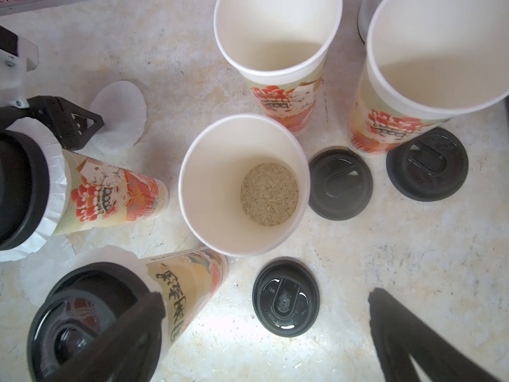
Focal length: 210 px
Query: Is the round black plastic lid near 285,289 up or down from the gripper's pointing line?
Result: In the gripper's frame, the vertical direction toward the round black plastic lid near 285,289 is down.
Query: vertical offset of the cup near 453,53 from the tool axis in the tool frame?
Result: Jog 9.9 centimetres up.
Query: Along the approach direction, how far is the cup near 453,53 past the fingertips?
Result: 10.2 centimetres from the fingertips.
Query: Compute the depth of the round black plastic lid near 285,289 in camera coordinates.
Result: The round black plastic lid near 285,289 sits about 27.7 centimetres away.
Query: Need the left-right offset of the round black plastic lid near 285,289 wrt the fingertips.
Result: Roughly 2.7 centimetres right.
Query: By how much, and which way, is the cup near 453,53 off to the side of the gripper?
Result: 12.5 centimetres right or so.
